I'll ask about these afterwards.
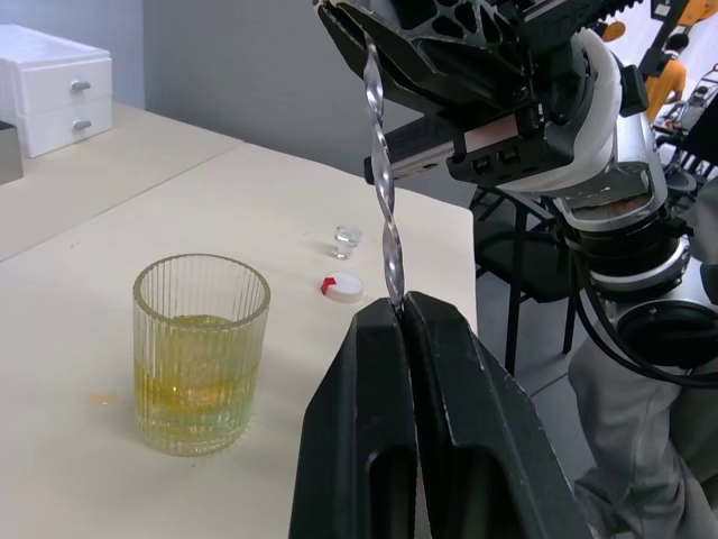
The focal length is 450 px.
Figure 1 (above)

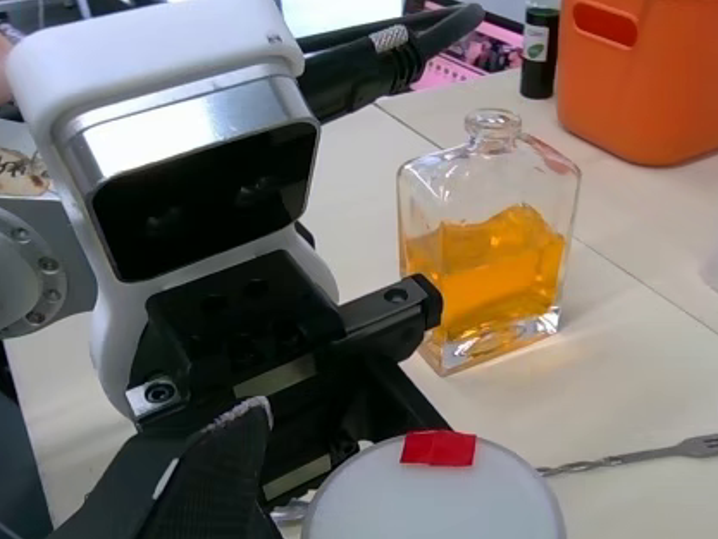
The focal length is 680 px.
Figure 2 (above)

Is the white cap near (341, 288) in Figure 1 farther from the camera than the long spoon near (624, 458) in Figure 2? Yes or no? yes
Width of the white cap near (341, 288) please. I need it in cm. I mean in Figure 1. 3.8 cm
